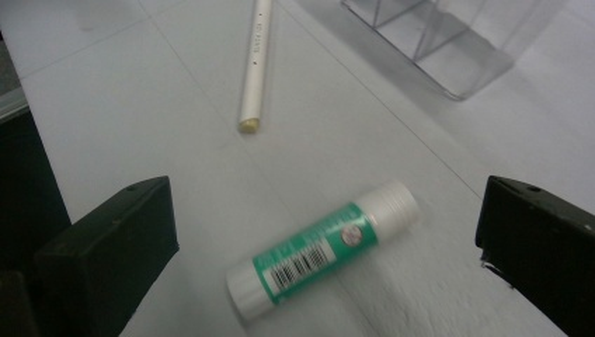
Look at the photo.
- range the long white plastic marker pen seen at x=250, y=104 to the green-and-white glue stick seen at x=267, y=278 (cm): 10.8
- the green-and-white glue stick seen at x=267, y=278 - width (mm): 22
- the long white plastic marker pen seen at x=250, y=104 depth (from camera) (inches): 7.7
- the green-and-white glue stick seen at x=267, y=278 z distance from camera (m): 0.137
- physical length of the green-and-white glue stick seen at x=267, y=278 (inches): 3.8
